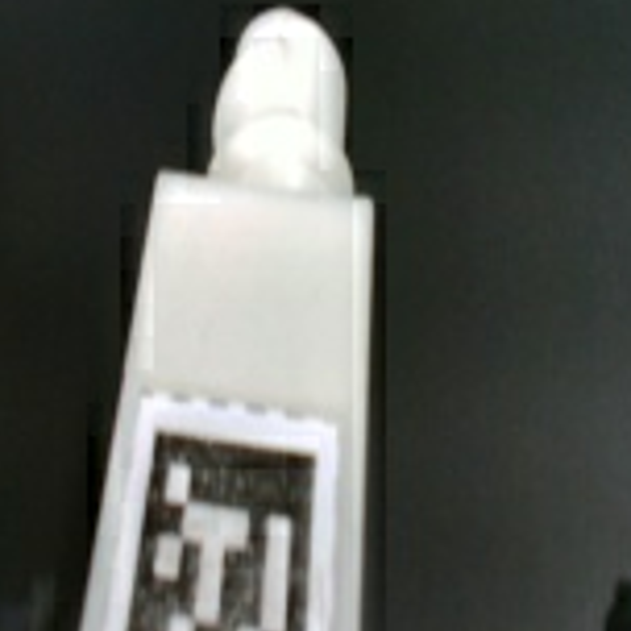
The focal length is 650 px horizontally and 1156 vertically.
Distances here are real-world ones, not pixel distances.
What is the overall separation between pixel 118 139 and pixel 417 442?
0.068 m

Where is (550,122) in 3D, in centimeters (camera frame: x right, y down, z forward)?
(4.7, -2.2, 13.2)

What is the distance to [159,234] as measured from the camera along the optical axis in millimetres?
84

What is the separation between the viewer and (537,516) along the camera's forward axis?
107 mm

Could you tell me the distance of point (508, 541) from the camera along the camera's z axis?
106mm

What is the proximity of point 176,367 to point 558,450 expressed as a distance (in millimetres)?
66

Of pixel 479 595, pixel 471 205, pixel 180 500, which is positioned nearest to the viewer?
pixel 180 500

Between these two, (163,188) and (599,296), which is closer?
(163,188)

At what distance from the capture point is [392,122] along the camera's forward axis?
0.434 ft

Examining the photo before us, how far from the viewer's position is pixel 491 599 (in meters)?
0.103

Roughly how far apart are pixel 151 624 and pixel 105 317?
5.6 centimetres

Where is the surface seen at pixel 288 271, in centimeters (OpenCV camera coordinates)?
(-0.3, -0.3, 8.2)

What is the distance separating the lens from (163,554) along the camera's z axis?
71 millimetres

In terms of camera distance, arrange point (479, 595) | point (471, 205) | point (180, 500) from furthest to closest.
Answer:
point (471, 205) → point (479, 595) → point (180, 500)

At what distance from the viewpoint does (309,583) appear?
0.230 ft

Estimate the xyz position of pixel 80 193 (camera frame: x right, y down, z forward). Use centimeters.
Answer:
(-4.6, -1.3, 12.6)

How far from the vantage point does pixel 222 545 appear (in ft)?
0.234

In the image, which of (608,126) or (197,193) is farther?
(608,126)

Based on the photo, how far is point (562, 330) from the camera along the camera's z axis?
0.118 meters

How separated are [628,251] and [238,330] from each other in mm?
80

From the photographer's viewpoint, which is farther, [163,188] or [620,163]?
[620,163]

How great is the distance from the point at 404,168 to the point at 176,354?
2.49 inches
